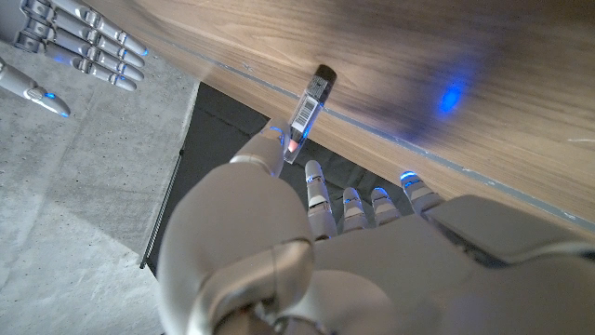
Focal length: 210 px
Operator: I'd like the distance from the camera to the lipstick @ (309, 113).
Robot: Somewhere near 15.7 cm.
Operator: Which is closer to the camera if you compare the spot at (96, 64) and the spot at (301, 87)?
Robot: Closer: the spot at (301, 87)
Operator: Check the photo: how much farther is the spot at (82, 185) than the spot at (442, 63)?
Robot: Approximately 61.5 cm.
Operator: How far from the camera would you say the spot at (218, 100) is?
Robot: The depth is 81.1 cm.
